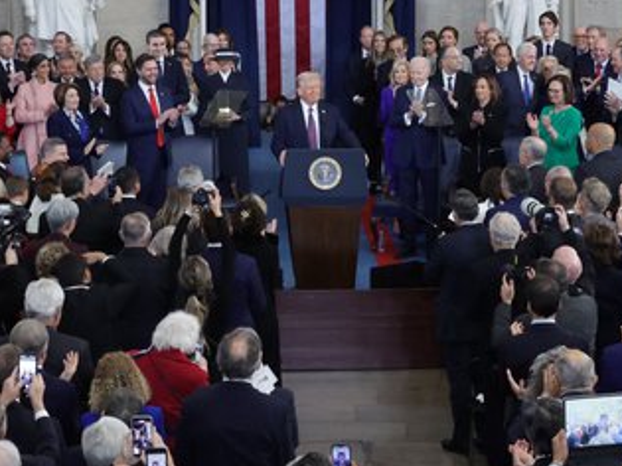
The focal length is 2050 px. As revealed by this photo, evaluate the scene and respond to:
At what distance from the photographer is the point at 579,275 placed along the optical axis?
37.4 feet

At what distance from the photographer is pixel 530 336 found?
1039 cm

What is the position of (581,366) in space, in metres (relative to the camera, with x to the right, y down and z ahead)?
(1.13, 0.56, 8.51)

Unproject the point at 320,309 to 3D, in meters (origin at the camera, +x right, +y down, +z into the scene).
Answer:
(0.08, 0.59, 15.87)

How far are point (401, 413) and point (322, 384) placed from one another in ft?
3.13

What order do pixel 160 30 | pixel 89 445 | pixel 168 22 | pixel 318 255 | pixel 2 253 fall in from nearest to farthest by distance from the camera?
pixel 89 445 < pixel 2 253 < pixel 318 255 < pixel 160 30 < pixel 168 22

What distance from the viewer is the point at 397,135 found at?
18.6 metres

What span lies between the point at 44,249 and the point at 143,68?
24.7 ft

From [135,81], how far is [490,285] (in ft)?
23.6

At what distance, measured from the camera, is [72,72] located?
18.4m

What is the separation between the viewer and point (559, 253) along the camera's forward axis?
439 inches

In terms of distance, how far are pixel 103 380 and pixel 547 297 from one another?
8.86ft

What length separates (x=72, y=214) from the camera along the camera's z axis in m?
12.2

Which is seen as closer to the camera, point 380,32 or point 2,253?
point 2,253

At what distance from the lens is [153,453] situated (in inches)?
287

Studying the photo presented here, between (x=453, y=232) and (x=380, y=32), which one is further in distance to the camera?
(x=380, y=32)

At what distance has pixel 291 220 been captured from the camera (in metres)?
16.5

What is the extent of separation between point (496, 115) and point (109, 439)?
11.1m

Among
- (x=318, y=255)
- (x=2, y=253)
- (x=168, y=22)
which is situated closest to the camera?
(x=2, y=253)

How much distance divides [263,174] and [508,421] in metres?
11.3

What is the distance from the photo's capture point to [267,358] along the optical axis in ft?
42.6

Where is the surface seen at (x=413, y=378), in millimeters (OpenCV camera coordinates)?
(765, 1081, 15239)

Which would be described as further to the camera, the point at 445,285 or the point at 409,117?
the point at 409,117
